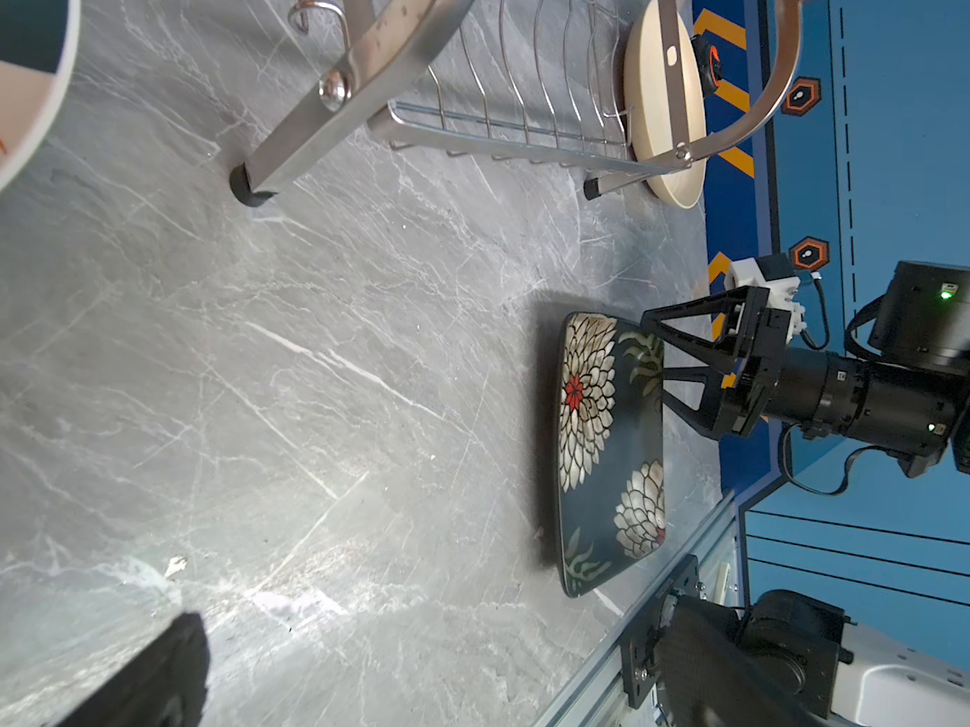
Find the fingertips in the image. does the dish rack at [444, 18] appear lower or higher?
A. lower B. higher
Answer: B. higher
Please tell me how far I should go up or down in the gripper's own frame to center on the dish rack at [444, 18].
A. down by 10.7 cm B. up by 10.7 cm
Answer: B. up by 10.7 cm
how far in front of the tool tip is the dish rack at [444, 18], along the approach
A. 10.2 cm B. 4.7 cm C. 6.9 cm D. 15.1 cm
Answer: C. 6.9 cm
